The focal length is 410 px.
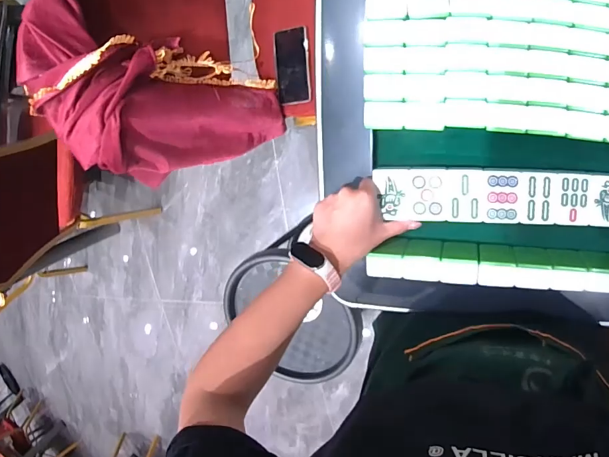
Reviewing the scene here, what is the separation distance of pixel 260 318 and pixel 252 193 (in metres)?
1.099

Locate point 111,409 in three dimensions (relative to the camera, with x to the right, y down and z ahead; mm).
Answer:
(-1413, 1189, 2428)

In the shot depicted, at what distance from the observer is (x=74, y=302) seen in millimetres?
2139

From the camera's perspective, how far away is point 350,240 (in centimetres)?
43.7

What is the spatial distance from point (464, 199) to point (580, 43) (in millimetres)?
218

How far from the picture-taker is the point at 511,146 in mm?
408

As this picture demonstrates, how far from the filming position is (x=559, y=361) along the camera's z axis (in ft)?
1.085

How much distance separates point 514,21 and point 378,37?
0.141m

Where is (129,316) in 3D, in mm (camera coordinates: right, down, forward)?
(-924, 426, 1950)

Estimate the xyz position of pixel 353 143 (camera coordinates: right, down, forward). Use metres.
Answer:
(0.056, -0.102, 0.480)

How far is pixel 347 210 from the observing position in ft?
1.433

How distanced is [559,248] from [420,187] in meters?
0.192

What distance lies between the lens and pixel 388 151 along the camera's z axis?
479 mm

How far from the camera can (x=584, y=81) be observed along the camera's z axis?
0.317 metres

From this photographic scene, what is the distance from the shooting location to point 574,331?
0.428m

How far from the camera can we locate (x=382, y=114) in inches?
16.17

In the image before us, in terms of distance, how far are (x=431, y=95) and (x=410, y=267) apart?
0.190m
